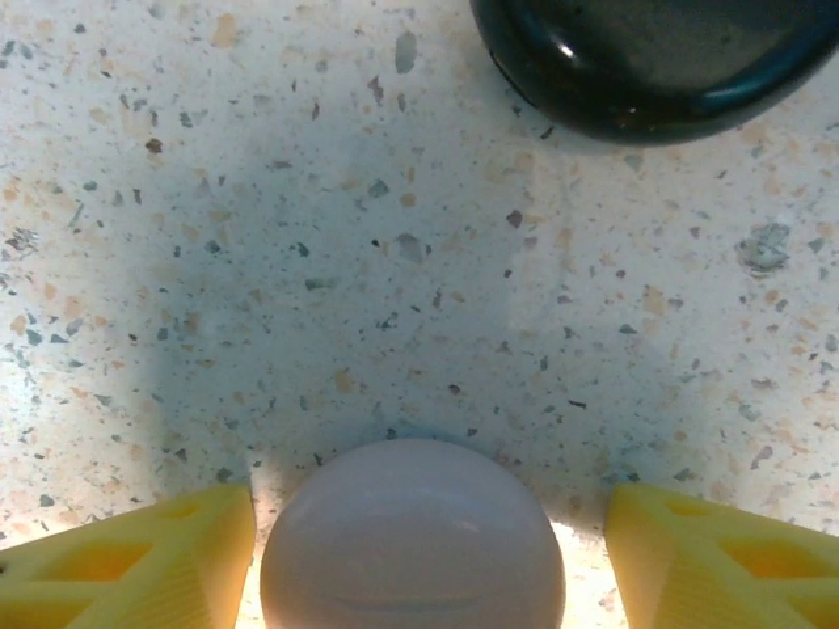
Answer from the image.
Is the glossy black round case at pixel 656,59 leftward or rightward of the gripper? Looks like right.
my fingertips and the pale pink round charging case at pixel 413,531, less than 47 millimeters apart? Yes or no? yes
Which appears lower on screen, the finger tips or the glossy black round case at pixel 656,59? In the camera image, the finger tips appear lower than the glossy black round case at pixel 656,59.
